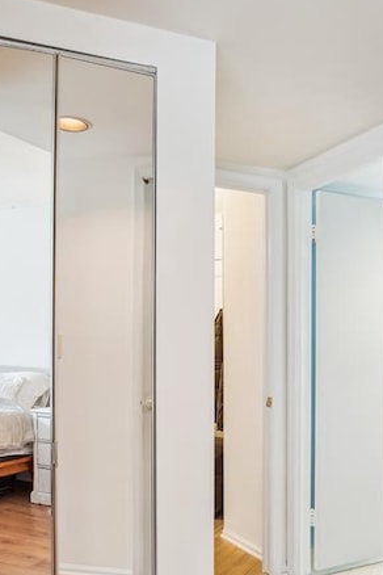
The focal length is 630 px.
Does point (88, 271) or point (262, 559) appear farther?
point (262, 559)

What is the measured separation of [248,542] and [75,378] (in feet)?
7.72

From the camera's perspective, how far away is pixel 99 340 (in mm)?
2044

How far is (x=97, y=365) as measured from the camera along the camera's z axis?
2033 mm

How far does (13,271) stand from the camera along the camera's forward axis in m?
1.96

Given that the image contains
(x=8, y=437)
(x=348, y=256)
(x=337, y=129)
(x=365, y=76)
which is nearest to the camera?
(x=8, y=437)

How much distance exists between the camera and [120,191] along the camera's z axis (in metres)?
2.11

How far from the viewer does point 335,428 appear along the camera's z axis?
11.4ft

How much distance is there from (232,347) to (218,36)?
224cm

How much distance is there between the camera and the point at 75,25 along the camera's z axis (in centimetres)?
211

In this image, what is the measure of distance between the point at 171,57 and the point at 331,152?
53.5 inches

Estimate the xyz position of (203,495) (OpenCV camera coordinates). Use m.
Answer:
(0.04, 0.71, 2.10)

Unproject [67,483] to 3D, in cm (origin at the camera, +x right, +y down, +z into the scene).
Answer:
(-39, 62, 195)

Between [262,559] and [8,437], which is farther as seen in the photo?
[262,559]

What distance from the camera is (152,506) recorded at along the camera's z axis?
2.03 metres

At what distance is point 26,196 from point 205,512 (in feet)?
3.85

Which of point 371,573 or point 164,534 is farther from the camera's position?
point 371,573

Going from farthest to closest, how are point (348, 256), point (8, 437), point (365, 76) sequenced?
point (348, 256) → point (365, 76) → point (8, 437)

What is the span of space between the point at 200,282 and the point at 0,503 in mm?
938

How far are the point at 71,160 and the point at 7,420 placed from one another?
82cm

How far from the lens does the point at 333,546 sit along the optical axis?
135 inches

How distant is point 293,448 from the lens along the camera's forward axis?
135 inches

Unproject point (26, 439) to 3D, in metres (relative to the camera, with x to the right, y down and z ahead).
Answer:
(-0.50, 0.47, 1.95)
